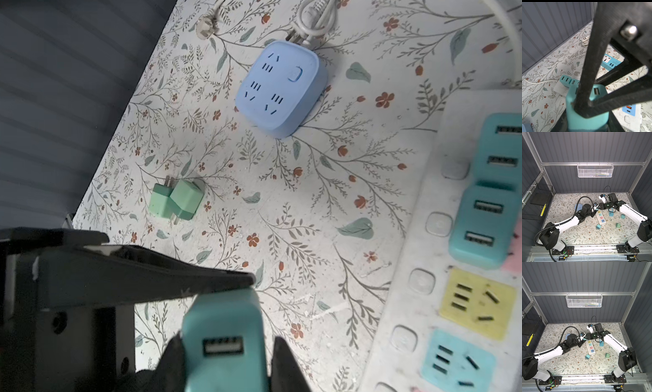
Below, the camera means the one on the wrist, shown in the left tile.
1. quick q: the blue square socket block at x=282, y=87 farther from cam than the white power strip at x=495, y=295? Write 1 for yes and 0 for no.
1
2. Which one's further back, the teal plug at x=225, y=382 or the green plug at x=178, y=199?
The green plug.
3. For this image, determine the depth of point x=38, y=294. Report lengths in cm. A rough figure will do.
About 9 centimetres.
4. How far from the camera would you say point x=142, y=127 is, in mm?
About 547 millimetres.
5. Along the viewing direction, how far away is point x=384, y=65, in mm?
About 308 millimetres.
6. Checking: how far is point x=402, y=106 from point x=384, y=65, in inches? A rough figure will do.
About 2 inches.
